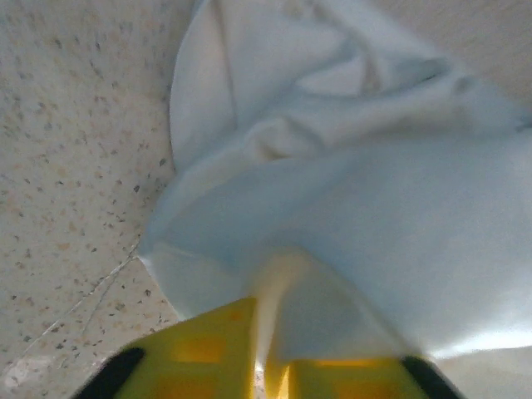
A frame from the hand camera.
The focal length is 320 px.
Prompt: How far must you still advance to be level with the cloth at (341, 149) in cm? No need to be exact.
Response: 12 centimeters.

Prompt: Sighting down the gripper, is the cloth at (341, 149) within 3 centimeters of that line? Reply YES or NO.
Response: NO.

